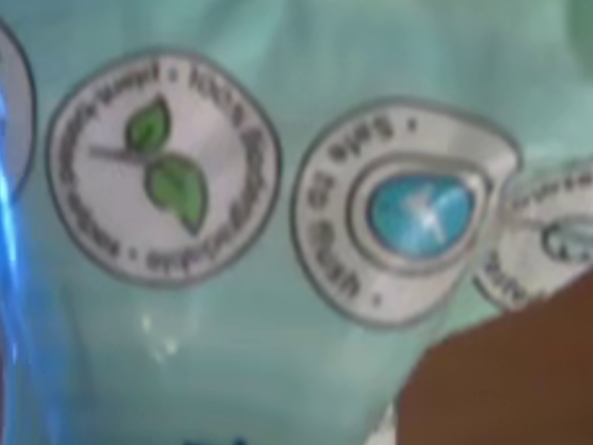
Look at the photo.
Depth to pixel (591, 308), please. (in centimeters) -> 26 centimeters
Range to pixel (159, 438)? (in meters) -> 0.07 meters
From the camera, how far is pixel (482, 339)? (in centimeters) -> 25 centimeters
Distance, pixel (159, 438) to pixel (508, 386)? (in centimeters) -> 20 centimeters
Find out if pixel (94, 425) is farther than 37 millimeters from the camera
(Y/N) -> Y
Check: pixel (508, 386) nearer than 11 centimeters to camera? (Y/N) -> N
